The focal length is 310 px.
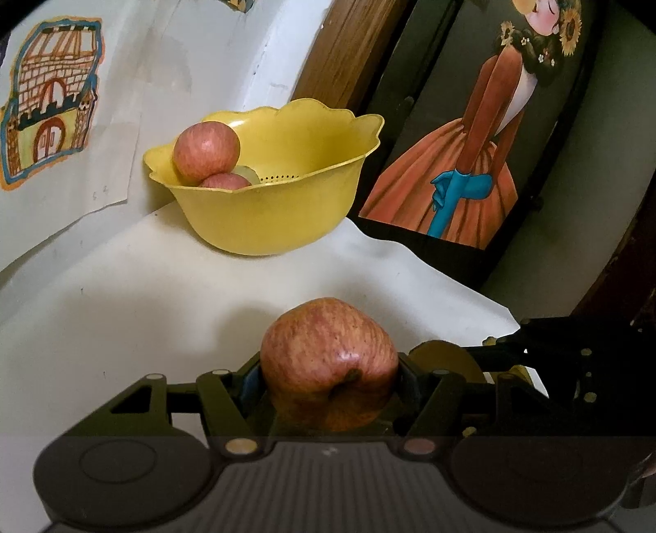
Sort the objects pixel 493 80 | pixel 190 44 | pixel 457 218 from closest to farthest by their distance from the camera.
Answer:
pixel 190 44, pixel 493 80, pixel 457 218

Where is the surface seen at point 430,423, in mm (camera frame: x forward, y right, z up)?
(70, 26, -36)

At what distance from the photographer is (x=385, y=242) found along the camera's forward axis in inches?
16.61

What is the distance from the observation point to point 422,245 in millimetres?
884

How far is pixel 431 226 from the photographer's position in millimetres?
840

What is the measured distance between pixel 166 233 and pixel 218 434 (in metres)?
0.243

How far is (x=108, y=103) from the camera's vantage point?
0.483 ft

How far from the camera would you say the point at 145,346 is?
16.1cm

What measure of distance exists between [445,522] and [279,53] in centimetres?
47.3

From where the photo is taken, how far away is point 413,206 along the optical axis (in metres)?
0.768

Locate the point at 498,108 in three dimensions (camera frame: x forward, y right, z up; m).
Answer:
(0.628, 0.457, 0.479)

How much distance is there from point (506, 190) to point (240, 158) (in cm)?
89.1

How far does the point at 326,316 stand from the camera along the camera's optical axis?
12.6 cm

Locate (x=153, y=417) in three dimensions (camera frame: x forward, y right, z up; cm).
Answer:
(6.5, -4.6, -3.5)

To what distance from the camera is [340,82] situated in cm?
34.5

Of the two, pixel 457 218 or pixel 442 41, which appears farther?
pixel 457 218

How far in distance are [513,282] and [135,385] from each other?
1456 mm

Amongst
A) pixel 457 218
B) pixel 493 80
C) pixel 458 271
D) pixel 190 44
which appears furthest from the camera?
pixel 458 271

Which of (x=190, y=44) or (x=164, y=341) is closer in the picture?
(x=164, y=341)

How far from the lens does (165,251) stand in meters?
0.234

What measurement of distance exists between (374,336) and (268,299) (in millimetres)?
138

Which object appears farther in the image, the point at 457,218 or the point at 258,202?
the point at 457,218

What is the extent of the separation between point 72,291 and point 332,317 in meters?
0.185
